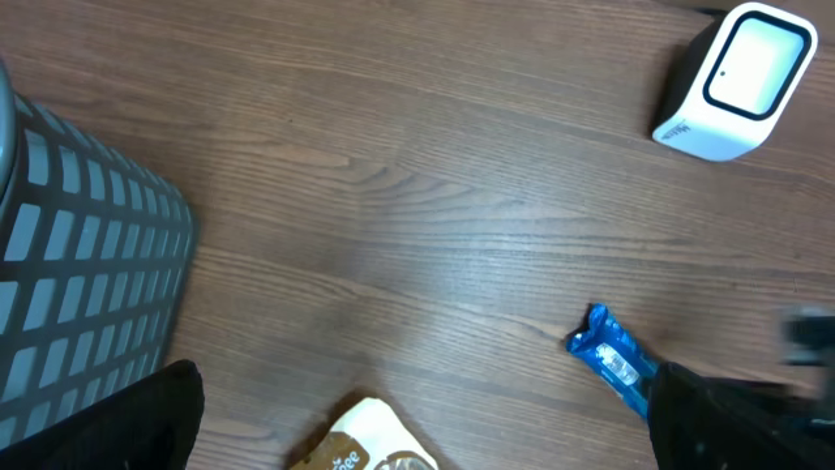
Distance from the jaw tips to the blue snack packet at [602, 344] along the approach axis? That'd be 0.263 m.
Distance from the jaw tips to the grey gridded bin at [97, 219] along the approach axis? That'd be 0.151 m.
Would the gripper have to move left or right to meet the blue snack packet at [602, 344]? Going by the photo, right.
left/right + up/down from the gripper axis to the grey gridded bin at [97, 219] The alignment correction needed for the grey gridded bin at [97, 219] in gripper coordinates is 0.186 m left and 0.026 m down.
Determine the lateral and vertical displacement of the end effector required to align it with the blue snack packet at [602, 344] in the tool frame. It's 0.183 m right and 0.211 m down in the gripper's frame.
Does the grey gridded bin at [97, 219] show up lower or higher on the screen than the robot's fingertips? In the picture, the grey gridded bin at [97, 219] appears higher than the robot's fingertips.
